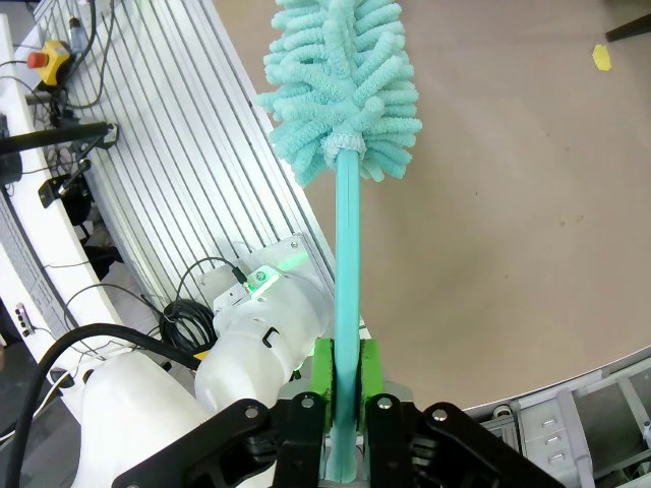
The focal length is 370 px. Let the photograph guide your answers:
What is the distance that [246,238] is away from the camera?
2.085 feet

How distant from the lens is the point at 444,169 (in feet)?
1.159

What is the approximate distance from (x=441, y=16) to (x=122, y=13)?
598 mm

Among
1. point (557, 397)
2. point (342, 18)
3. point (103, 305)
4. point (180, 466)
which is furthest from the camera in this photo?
point (557, 397)

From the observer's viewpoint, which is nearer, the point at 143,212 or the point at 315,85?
the point at 315,85

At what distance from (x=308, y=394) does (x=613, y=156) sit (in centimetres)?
36.9

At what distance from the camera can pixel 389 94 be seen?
5.84 inches

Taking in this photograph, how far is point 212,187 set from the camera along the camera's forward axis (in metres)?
0.620

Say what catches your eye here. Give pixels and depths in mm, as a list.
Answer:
- duster (345, 71): 142 mm

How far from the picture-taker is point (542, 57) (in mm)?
272

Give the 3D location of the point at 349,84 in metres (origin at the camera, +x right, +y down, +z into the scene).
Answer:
(0.014, -0.070, 0.144)

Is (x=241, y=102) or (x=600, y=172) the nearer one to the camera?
(x=600, y=172)

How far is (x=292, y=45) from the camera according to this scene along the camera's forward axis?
0.149 m

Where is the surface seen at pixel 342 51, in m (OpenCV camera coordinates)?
(0.011, -0.084, 0.140)

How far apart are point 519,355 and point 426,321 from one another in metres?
0.125

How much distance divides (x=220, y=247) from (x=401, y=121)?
556 millimetres

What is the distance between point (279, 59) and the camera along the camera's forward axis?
155mm

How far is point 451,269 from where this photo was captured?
0.388m
